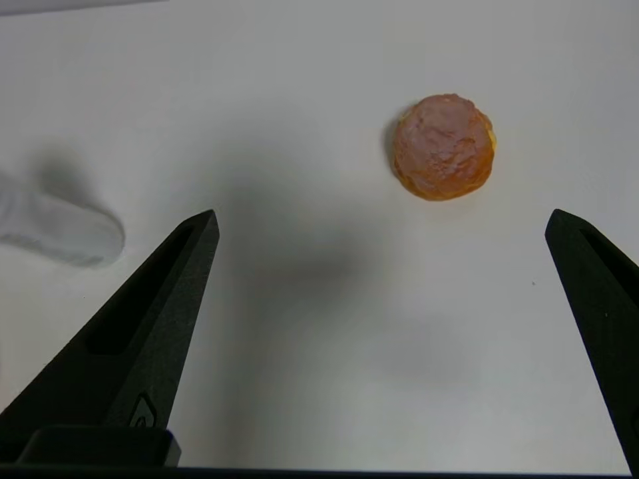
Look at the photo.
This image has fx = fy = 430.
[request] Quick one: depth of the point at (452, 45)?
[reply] 37 cm.
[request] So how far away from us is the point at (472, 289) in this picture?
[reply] 32 cm.
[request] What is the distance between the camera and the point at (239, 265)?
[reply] 34 cm.
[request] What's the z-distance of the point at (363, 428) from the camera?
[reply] 30 cm.
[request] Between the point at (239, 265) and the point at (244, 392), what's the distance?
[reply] 9 cm.
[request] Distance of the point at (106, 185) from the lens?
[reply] 37 cm.
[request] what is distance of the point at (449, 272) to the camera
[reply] 32 cm.
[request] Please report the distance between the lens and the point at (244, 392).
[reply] 31 cm.
